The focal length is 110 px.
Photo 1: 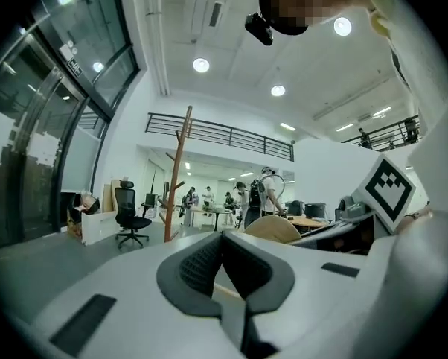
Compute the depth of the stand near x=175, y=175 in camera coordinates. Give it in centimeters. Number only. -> 64
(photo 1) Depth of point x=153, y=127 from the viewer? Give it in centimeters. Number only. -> 346
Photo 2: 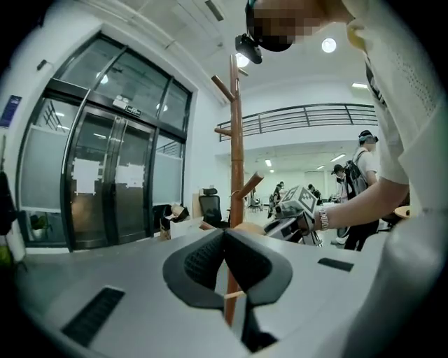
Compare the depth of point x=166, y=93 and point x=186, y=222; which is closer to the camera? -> point x=186, y=222
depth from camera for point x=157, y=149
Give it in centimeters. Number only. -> 238
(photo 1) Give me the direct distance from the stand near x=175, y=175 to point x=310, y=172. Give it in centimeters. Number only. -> 494
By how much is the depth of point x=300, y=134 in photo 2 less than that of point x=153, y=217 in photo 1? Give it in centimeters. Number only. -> 155
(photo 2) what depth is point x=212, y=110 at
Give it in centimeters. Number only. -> 387
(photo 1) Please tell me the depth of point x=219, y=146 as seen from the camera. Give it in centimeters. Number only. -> 395
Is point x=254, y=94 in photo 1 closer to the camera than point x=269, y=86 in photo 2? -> no
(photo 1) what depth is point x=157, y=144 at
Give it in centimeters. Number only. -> 344
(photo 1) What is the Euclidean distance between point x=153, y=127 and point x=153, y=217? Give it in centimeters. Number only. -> 357
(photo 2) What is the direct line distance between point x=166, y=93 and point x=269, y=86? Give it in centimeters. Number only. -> 369
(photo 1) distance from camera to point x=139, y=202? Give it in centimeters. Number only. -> 390
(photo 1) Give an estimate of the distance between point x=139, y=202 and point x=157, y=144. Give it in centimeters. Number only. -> 250
